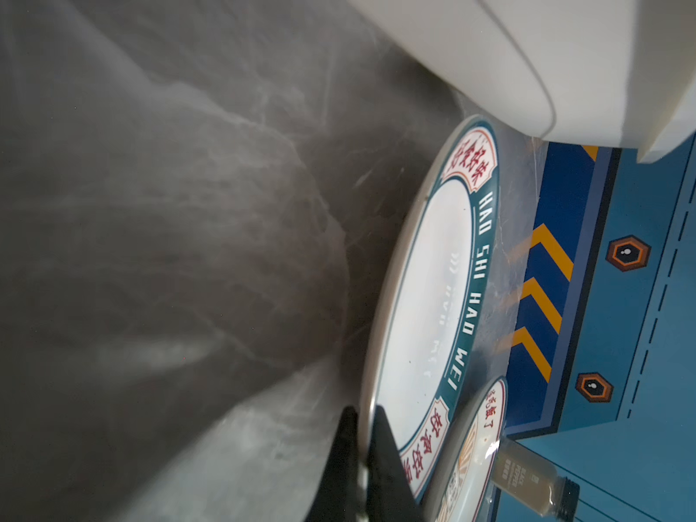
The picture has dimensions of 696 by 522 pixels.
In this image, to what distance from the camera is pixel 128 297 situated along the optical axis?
67mm

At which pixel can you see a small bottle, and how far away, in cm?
(523, 474), 33.3 cm

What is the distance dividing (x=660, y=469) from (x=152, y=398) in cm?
63.1

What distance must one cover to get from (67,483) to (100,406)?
0.016 metres

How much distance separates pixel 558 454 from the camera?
477 mm

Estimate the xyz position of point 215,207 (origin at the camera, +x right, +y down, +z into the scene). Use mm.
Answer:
(-34, -13, 76)

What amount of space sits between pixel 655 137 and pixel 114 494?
0.640 ft

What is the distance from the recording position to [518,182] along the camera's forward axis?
0.286 m

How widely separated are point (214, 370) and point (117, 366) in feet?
0.075

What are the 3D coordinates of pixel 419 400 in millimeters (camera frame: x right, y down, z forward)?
(41, 74, 165)

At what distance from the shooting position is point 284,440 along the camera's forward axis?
111mm

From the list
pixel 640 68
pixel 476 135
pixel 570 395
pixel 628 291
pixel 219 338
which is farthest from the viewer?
pixel 570 395

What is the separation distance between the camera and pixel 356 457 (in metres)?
0.071

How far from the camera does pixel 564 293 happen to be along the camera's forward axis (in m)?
0.437

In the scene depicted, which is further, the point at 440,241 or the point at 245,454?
the point at 440,241

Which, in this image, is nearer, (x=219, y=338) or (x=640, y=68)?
(x=640, y=68)

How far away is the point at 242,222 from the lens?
8.2 cm

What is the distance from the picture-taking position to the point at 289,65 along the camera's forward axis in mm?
82
